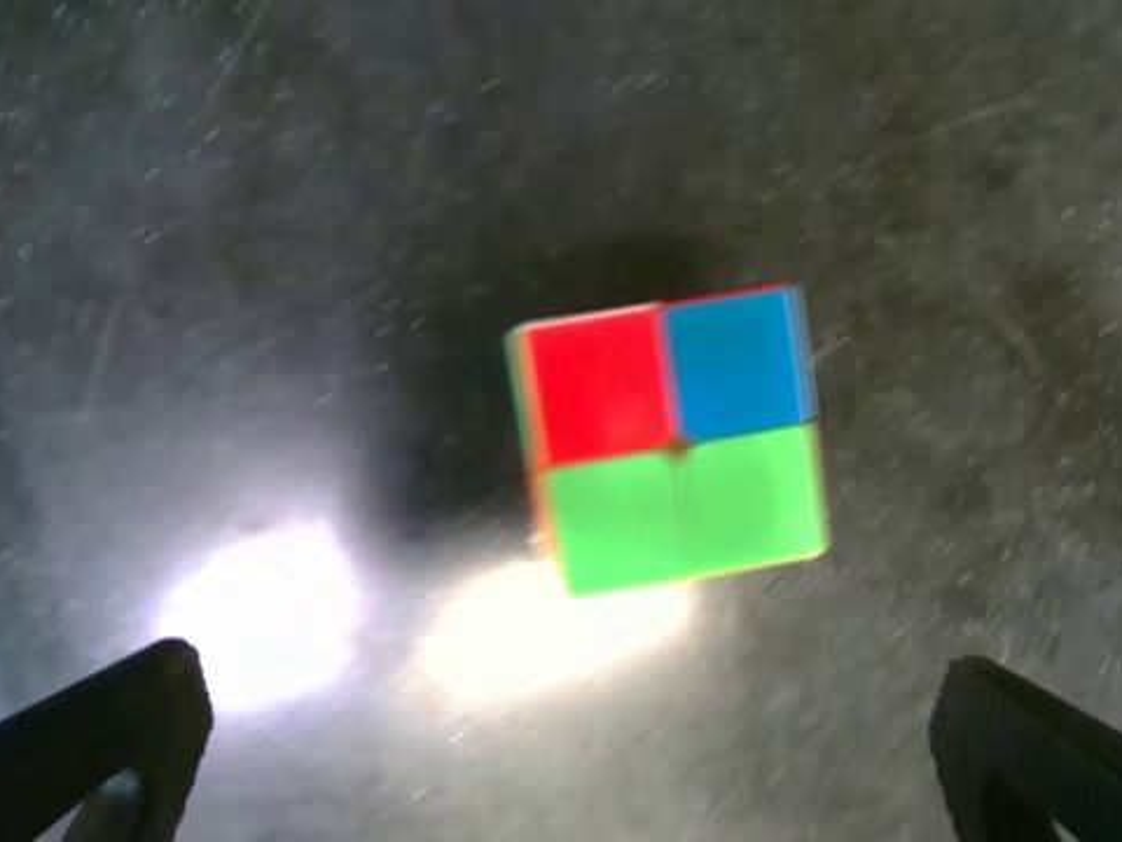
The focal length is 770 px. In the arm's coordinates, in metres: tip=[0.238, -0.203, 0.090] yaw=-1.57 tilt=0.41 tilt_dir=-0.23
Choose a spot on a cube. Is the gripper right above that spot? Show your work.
Cube: at (660, 387)
Where the gripper would land: (551, 568)
Error right in the picture ≈ 0.019 m
Error up in the picture ≈ 0.034 m
Picture right, in the arm's axes = (cos(yaw), sin(yaw)) = (cos(-1.57), sin(-1.57)) = (0.001, -1.000)
Picture up, in the arm's axes = (-sin(yaw), cos(yaw)) = (1.000, 0.001)
Move = error right * picture right + error up * picture up = 0.019 * (0.001, -1.000) + 0.034 * (1.000, 0.001) = (0.034, -0.019) m
Target = tip + move = (0.238, -0.203) + (0.034, -0.019) = (0.272, -0.222) m
Distance to move = sqrt(0.034^2 + (-0.019)^2) = 0.039 m
Lined up (within 0.02 m)? 0.039 >= 0.02, so no
